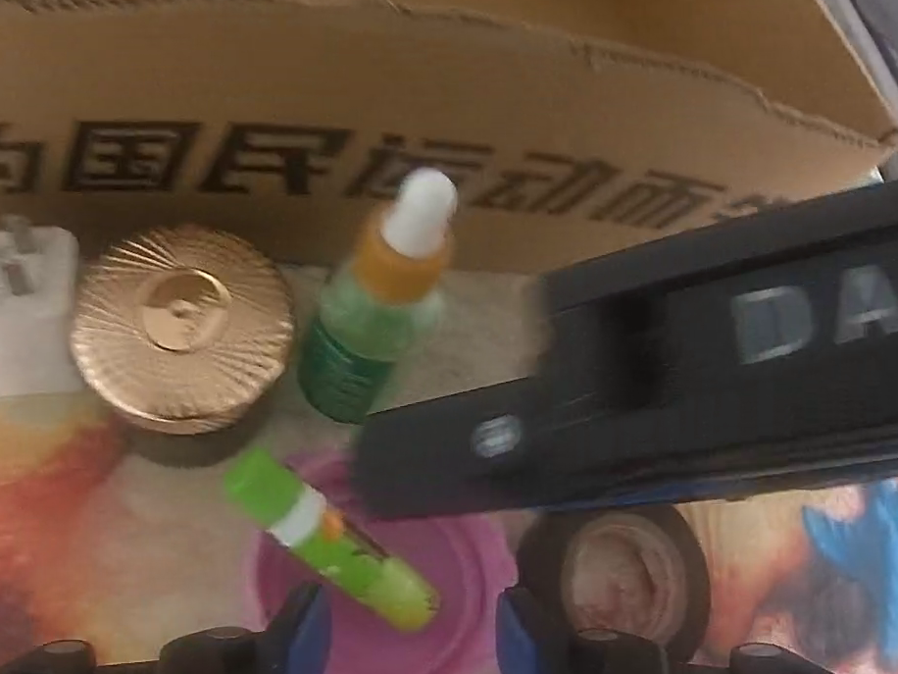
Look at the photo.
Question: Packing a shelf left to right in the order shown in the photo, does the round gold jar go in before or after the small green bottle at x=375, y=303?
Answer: Before

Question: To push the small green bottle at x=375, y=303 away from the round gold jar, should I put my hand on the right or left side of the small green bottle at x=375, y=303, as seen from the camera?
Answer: Left

